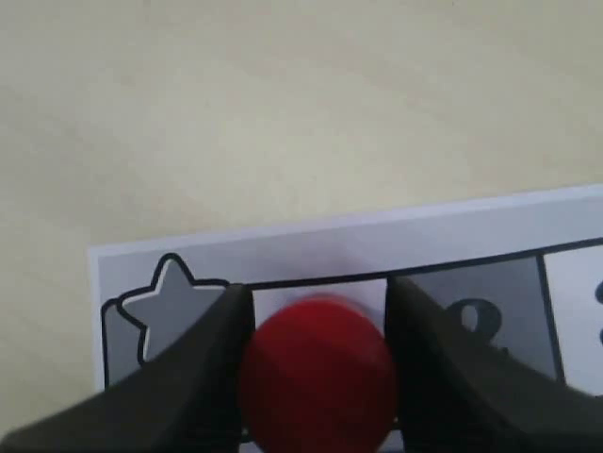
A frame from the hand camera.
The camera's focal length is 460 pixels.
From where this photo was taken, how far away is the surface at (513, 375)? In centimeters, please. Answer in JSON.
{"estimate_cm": 7.1}
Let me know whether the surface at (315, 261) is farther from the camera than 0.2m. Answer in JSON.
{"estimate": false}
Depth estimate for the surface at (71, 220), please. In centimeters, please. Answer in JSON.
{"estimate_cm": 16.7}
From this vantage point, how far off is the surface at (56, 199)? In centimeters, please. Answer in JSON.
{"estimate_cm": 16.9}
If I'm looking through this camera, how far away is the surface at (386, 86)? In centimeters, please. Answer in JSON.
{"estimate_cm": 15.9}
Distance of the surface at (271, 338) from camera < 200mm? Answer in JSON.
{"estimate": true}
